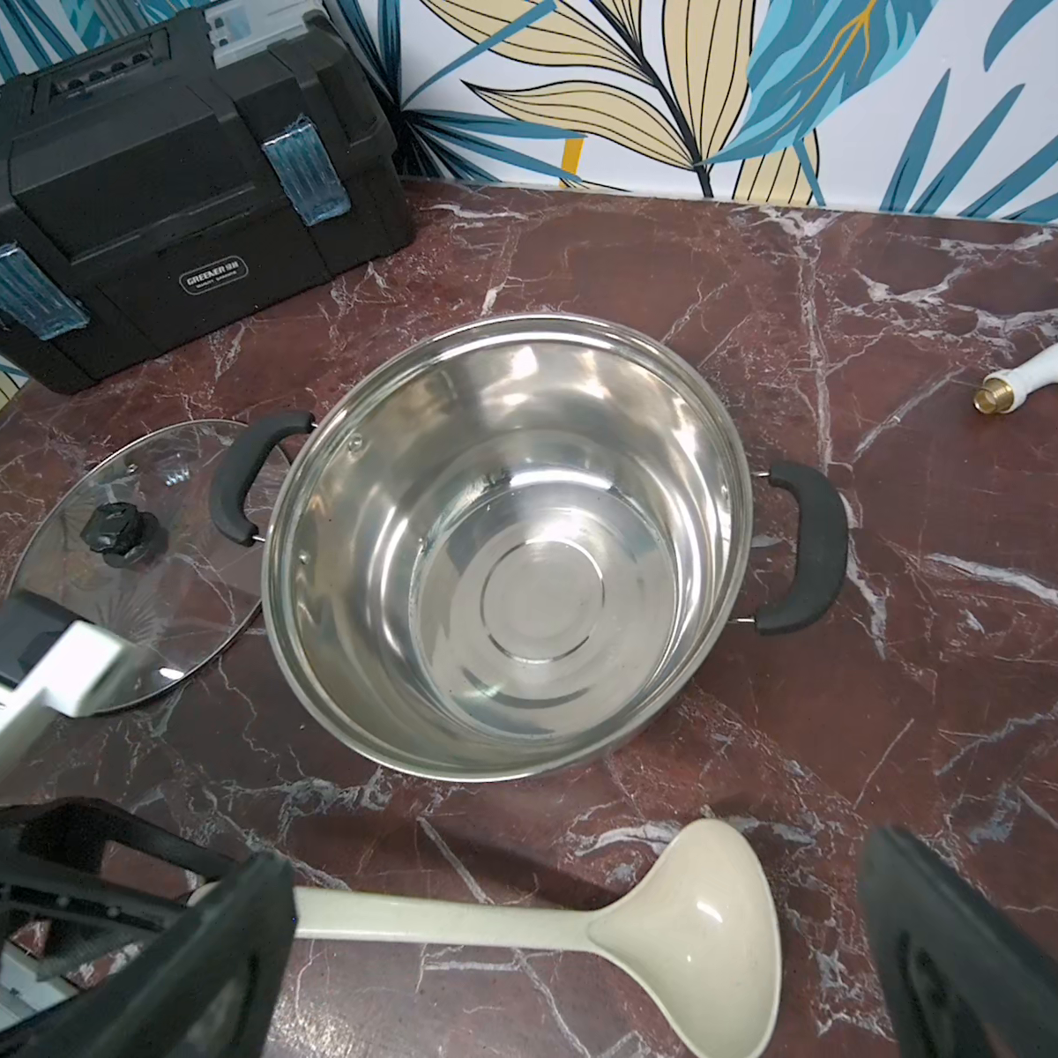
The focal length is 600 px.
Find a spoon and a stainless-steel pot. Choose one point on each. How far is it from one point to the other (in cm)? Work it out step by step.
Spoon: at (685, 935), depth ≈ 29.7 cm
Stainless-steel pot: at (509, 541), depth ≈ 43.7 cm
Difference across the image ≈ 20.6 cm
Depth difference = 43.7 − 29.7 = 14.0 cm
Total distance = √(difference across the image² + depth difference²) = √(20.6² + 14.0²) = 24.9 cm
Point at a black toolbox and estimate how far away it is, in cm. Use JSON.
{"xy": [167, 182], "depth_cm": 49.7}
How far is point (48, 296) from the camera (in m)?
0.512
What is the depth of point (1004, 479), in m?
0.403
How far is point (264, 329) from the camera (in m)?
0.602
